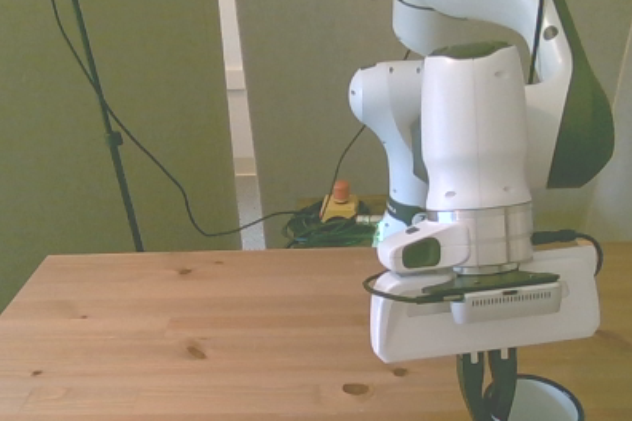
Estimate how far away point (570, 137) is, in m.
0.541
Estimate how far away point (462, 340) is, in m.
0.534
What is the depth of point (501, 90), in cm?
47.1
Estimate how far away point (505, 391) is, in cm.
55.5
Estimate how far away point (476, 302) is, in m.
0.531
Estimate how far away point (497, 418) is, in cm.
56.0
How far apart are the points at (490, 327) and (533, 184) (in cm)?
14.5
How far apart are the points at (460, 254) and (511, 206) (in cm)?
5.3
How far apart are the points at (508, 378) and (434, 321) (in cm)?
8.9
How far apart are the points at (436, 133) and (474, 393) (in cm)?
22.6
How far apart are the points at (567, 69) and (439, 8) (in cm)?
17.7
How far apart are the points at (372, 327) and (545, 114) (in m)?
0.239
